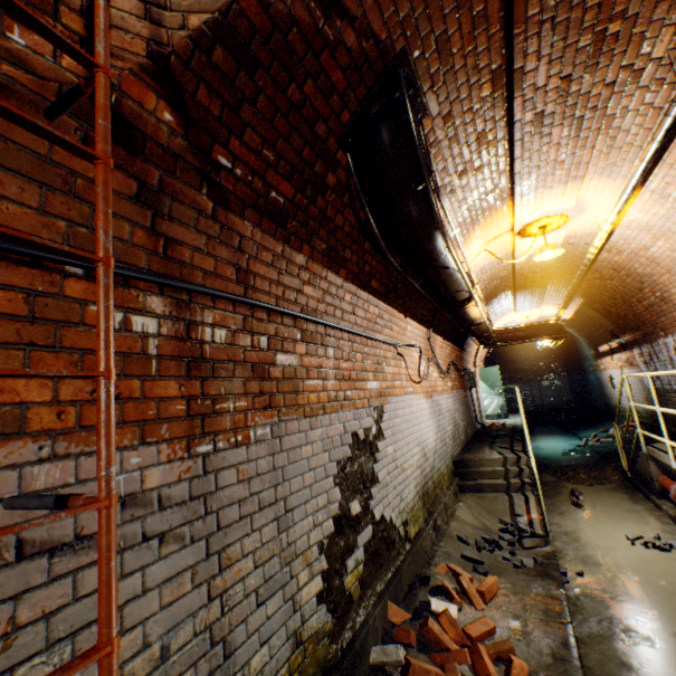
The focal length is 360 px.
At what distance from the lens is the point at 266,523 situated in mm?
2048

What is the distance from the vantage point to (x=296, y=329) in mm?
2631

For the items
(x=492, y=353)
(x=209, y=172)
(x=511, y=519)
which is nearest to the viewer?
(x=209, y=172)

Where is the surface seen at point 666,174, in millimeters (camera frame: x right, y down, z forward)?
(3937, -1953, 4220)

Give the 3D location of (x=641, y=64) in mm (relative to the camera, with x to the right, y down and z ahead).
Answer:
(2562, -2306, 2977)

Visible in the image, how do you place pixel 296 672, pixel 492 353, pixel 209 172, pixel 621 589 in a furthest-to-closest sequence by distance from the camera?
pixel 492 353, pixel 621 589, pixel 296 672, pixel 209 172

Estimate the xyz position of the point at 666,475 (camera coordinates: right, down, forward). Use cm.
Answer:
(546, 228, 583)

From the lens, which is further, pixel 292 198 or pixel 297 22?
pixel 292 198

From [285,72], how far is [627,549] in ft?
21.3

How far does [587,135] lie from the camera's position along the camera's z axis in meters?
3.68

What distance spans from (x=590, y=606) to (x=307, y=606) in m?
3.29

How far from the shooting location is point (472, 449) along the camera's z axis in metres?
8.00

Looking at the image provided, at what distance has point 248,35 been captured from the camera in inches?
68.4

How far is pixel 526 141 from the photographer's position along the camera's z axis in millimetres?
3655

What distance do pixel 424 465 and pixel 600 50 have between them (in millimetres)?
4821

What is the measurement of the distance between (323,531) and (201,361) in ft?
5.06

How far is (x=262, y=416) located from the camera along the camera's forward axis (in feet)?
7.12

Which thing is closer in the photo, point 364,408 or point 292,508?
point 292,508

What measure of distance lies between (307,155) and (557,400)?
21146 millimetres

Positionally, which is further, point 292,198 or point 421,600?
point 421,600

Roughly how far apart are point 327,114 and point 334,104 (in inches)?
3.0

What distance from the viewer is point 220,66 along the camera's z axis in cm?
170

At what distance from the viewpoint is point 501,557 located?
4512 mm
